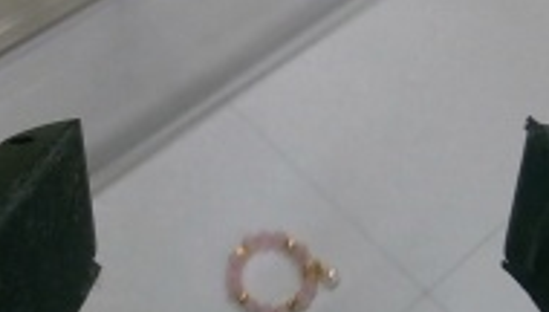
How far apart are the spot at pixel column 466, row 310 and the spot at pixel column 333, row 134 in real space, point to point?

71 millimetres

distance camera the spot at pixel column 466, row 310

176 millimetres

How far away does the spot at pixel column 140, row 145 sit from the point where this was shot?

205 millimetres

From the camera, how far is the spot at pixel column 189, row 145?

206 millimetres

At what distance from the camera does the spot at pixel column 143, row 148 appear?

204 millimetres

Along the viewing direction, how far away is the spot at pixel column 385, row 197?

196 millimetres

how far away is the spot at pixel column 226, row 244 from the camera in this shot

185 millimetres

